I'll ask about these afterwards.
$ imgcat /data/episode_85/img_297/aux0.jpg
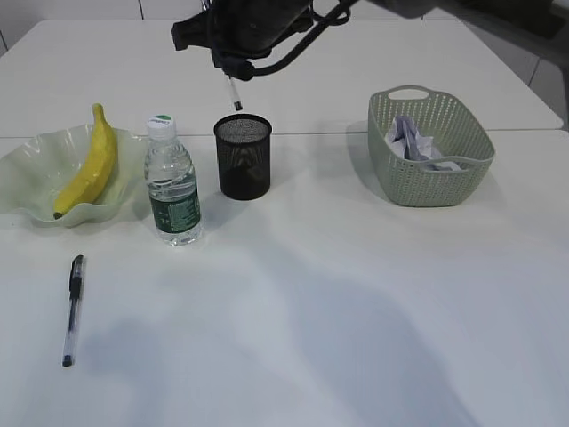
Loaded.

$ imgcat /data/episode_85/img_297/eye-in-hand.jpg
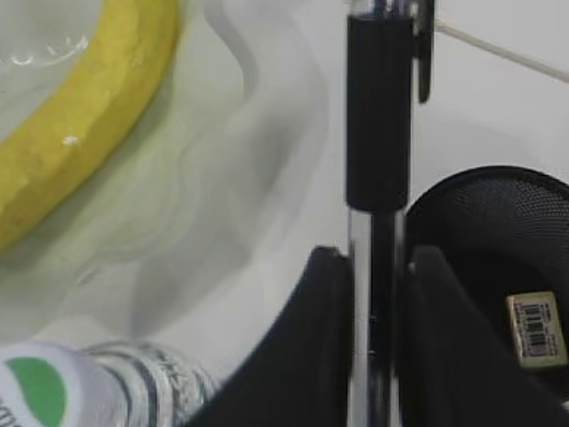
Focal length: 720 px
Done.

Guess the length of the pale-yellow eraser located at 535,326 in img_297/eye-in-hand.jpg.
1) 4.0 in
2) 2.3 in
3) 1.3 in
3)
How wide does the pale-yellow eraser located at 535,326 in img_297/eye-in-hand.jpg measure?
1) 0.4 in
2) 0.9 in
2)
